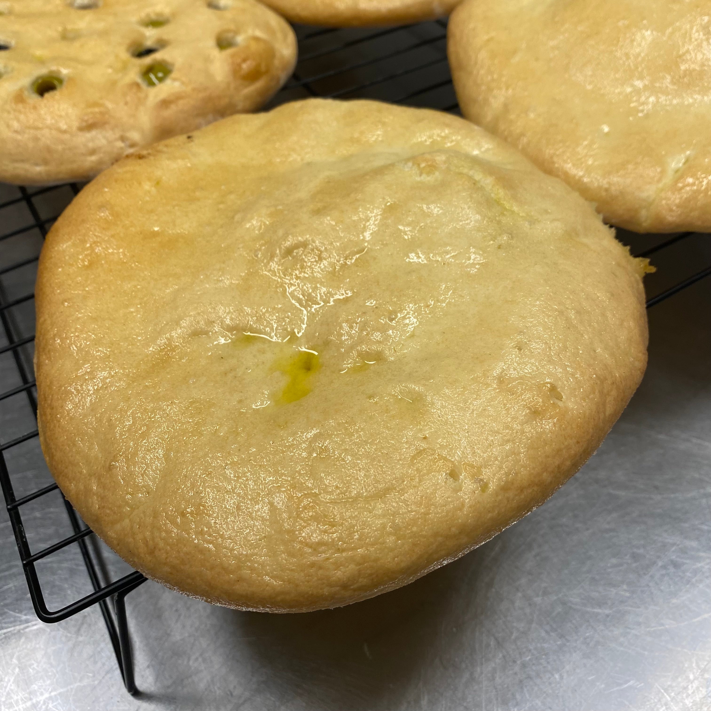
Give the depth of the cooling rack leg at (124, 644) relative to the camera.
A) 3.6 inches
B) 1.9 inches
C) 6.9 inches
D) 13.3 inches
D)
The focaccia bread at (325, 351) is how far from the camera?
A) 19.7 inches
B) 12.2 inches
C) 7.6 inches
B)
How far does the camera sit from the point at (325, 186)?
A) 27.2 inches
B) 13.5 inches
B)
